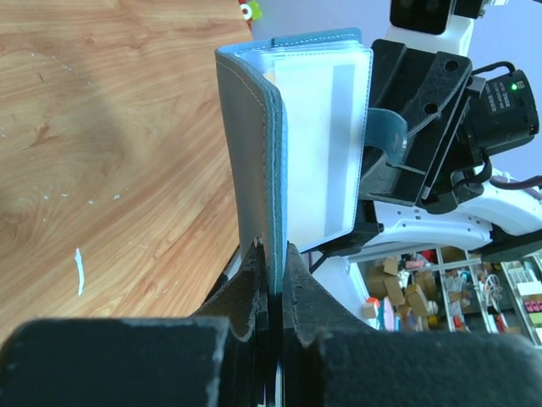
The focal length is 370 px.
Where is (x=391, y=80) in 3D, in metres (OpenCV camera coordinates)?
(0.080, -0.081, 0.240)

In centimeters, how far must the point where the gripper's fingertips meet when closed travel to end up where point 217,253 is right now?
27.8

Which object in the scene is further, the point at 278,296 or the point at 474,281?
the point at 474,281

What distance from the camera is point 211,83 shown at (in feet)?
1.642

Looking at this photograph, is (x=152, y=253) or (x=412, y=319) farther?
(x=412, y=319)

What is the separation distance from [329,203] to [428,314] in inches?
184.12

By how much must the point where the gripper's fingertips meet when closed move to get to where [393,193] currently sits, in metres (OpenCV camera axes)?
(0.081, -0.025, 0.096)

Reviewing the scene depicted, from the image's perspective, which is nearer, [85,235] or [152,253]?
[85,235]

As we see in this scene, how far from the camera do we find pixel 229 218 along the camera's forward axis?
18.12 inches

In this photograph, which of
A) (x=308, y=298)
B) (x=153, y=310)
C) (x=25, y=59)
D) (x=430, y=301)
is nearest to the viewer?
(x=308, y=298)

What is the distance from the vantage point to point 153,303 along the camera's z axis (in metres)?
0.318

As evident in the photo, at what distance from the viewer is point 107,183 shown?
0.305m

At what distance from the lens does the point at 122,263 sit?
0.299 meters

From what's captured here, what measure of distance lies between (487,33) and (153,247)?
0.640m

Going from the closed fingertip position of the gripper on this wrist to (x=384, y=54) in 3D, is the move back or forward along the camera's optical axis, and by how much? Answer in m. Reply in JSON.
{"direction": "forward", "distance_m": 0.095}

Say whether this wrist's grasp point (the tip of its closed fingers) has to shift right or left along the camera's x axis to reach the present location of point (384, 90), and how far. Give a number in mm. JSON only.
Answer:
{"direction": "right", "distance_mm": 73}

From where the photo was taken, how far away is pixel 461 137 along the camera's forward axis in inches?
12.45

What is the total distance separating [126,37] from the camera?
36.9 cm

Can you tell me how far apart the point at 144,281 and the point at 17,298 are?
0.336 feet

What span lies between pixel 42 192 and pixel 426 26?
0.952 feet

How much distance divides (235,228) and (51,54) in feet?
0.863

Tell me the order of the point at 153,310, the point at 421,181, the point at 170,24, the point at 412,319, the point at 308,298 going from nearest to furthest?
the point at 308,298, the point at 421,181, the point at 153,310, the point at 170,24, the point at 412,319

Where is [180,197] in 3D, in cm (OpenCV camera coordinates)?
(-9.4, -0.7, 38.6)

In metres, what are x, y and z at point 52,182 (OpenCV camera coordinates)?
(-0.155, -0.015, 0.262)

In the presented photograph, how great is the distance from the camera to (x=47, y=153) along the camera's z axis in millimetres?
264

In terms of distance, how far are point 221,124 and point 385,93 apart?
29.9cm

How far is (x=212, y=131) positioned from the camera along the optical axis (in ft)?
1.554
